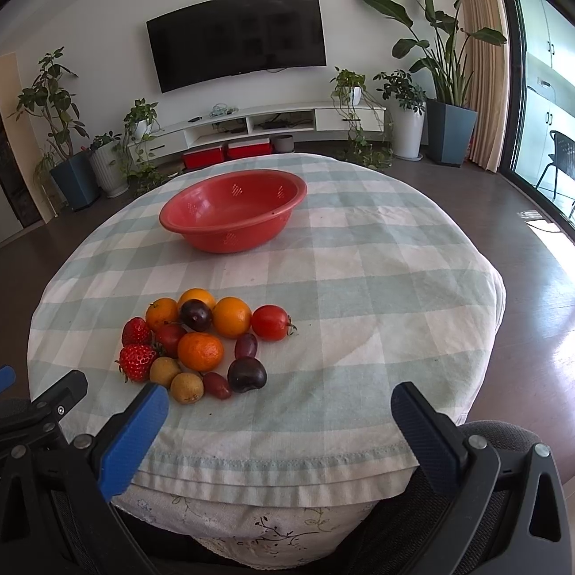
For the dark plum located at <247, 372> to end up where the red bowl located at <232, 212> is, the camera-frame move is 5 cm left, 20 cm up and 20 cm forward.
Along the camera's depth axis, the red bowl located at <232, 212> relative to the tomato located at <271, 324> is farther.
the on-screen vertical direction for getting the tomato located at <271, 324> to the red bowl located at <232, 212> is up
